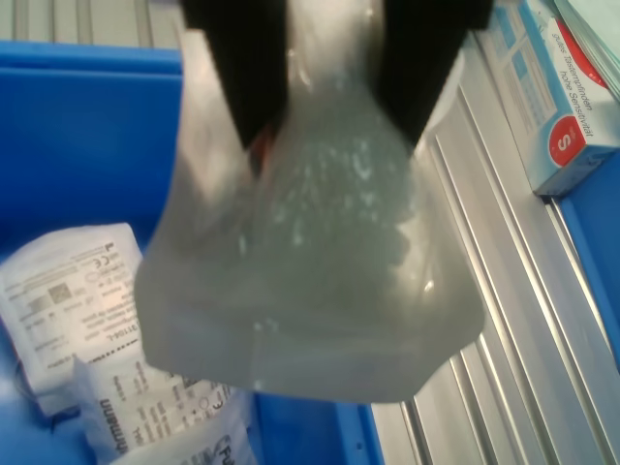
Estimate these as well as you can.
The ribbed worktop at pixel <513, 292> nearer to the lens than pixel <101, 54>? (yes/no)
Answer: No
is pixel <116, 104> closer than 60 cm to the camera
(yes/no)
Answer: Yes
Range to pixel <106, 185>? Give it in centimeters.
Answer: It's about 30 cm away.
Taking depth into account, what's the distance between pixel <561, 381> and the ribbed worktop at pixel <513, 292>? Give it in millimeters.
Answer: Roughly 61 mm in a straight line.
